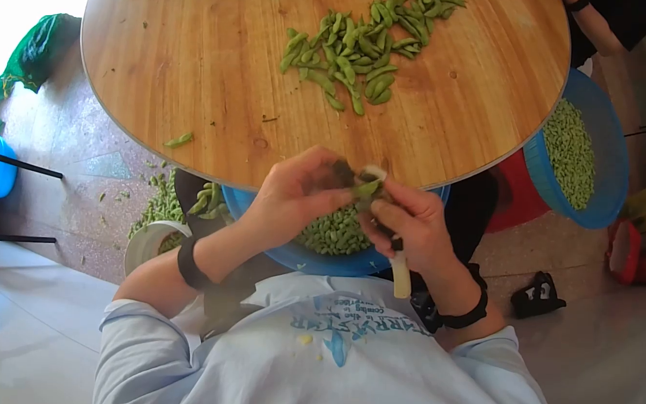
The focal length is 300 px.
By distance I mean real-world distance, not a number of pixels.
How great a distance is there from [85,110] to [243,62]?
138.5 cm

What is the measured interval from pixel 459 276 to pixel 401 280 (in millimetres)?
77

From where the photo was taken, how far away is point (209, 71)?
0.385 metres

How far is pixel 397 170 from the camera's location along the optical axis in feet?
1.224

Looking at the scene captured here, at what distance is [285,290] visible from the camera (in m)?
0.428

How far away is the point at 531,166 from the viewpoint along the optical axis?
0.595 m

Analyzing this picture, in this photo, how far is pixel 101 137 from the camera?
3.729 feet

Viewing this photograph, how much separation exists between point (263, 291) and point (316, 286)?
0.295 ft

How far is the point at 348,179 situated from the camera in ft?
1.010

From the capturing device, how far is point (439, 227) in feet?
0.939

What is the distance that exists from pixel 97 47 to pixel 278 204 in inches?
19.52

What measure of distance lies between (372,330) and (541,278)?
1.169 meters

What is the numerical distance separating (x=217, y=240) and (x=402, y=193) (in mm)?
194

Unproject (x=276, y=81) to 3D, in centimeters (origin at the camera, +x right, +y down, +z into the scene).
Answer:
(-6.2, -16.6, 38.3)

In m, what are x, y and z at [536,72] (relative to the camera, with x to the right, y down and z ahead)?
(0.384, -0.212, 0.389)

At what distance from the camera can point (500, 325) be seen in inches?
13.40

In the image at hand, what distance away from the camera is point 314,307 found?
34.2 centimetres

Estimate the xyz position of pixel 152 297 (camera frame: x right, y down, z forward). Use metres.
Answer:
(-0.190, 0.114, 0.289)
